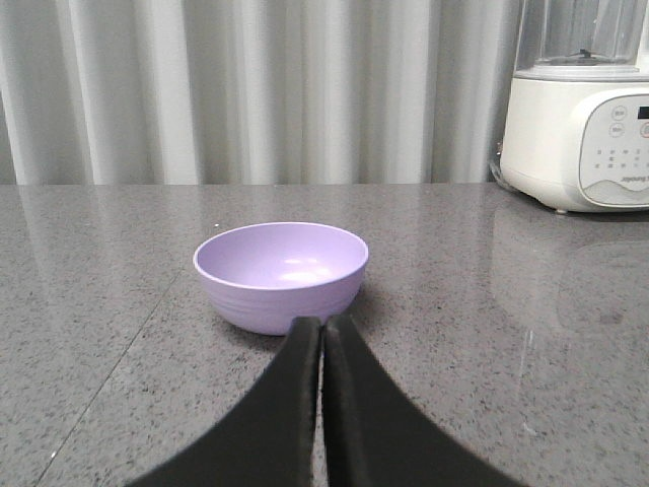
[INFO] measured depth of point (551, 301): 0.43 m.
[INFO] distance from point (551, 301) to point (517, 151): 0.31 m.
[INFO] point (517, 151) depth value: 0.68 m.
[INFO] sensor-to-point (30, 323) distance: 0.40 m.
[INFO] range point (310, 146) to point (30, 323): 0.51 m.
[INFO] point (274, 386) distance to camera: 0.08 m.
